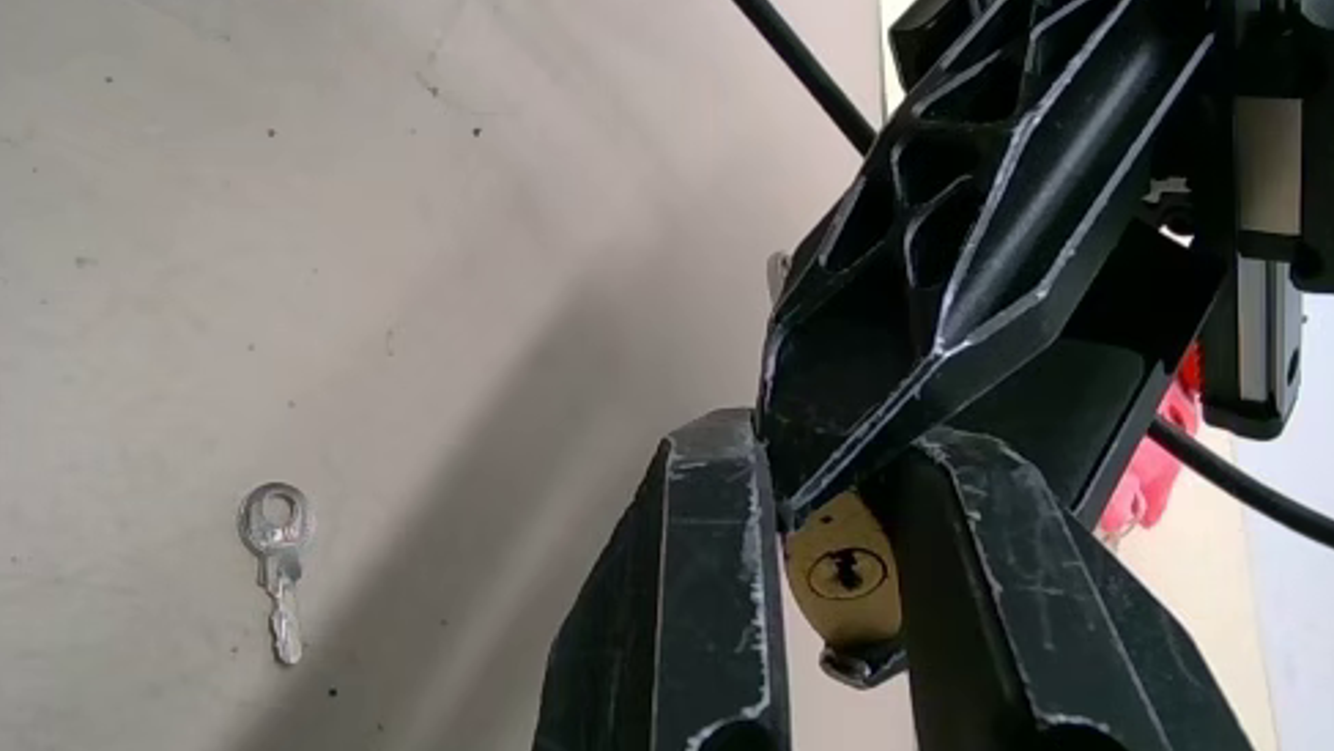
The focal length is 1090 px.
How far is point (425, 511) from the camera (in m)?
0.184
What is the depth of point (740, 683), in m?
0.063
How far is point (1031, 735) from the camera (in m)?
0.062
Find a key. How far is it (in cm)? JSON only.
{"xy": [280, 557], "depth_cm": 16.0}
